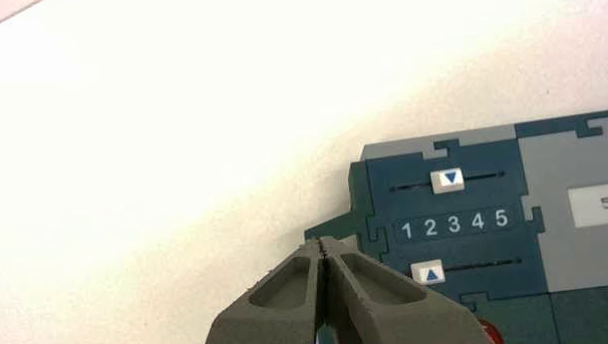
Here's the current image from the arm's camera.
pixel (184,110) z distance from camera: 40 cm
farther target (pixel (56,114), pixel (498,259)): pixel (56,114)
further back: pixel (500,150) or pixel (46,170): pixel (46,170)
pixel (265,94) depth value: 40 cm
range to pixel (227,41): 41 cm
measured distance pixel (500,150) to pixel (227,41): 26 cm
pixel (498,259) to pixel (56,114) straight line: 40 cm
